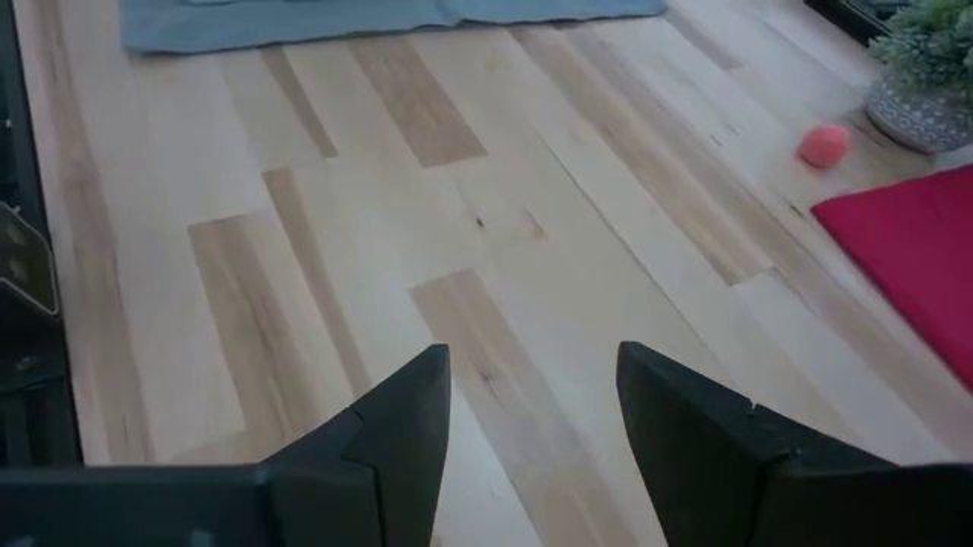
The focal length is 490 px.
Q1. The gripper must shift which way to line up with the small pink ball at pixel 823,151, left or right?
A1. right

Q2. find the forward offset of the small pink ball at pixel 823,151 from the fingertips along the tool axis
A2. 28.6 cm

